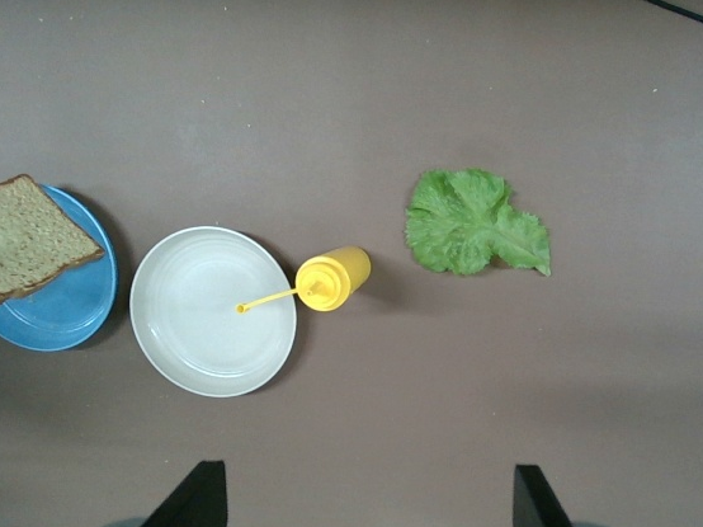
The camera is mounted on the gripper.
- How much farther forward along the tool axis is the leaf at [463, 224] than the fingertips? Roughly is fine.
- The along-axis distance from the fingertips to the leaf at [463, 224] works out to 38 cm.
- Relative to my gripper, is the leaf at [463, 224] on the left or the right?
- The leaf at [463, 224] is positioned to the gripper's right.
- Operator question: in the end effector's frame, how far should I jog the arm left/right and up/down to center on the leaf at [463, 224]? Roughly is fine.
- The sideways and vertical offset from the gripper's axis to the leaf at [463, 224] is 8 cm to the right and 9 cm up.
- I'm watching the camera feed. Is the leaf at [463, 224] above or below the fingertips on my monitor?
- The leaf at [463, 224] appears above the fingertips in the shot.
